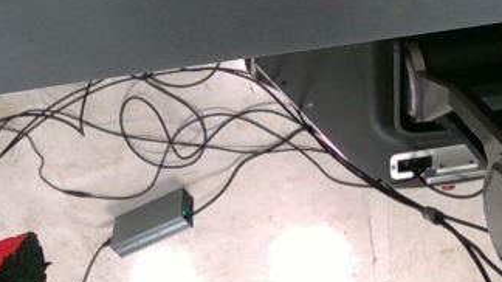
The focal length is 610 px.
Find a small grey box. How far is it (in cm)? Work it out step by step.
Location: (168, 216)
Edges: (110, 240), (192, 204)
Size in pixels = √((192 − 110)² + (240 − 204)²) = 90 px
Real size ≈ 21.5 cm
Distance = focal length × real size ÷ size in pixels = 610 × 21.5 ÷ 90 = 145.7 cm
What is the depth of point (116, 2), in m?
0.22
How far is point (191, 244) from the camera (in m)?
1.55
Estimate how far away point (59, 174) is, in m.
1.39
